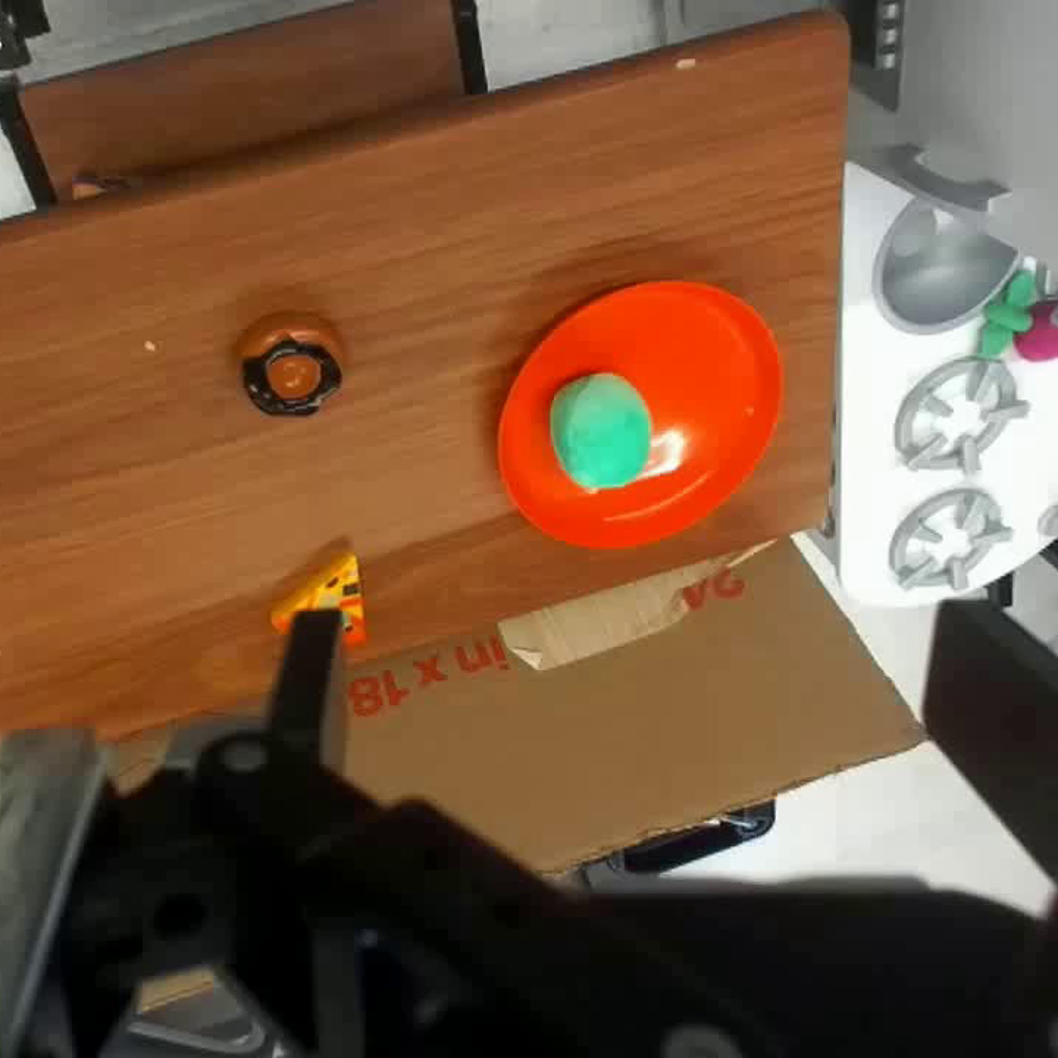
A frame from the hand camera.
the teal-green plush toy width estimate (mm): 60
